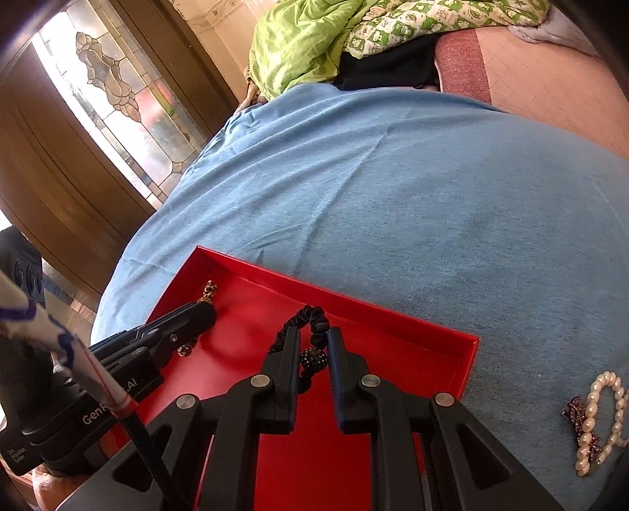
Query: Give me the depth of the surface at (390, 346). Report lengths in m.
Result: From the lens, the surface at (390, 346) is about 0.133 m away.
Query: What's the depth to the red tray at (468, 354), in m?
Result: Relative to the camera, the red tray at (468, 354) sits at a depth of 0.094 m.
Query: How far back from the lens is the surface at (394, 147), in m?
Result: Measured from the camera, the surface at (394, 147) is 0.256 m away.
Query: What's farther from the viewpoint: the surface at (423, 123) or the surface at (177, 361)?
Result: Of the surface at (423, 123) and the surface at (177, 361), the one sitting further away is the surface at (423, 123).
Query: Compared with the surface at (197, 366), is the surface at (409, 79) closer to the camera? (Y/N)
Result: N
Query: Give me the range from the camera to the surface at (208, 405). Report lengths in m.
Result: The surface at (208, 405) is at a depth of 0.069 m.
